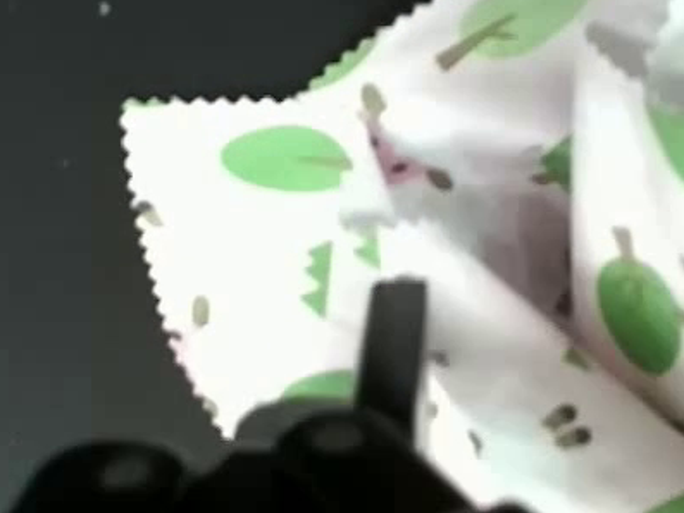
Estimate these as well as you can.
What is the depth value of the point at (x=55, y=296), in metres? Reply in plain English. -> In this image, the depth of the point at (x=55, y=296) is roughly 0.207 m.
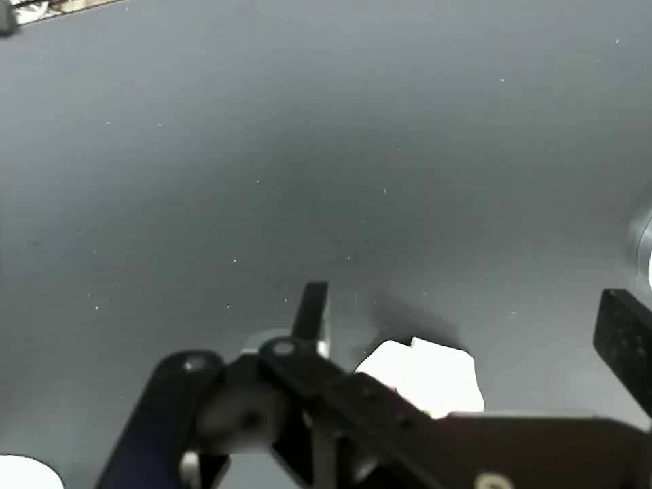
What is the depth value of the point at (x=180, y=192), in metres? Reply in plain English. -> In this image, the depth of the point at (x=180, y=192) is roughly 0.415 m.
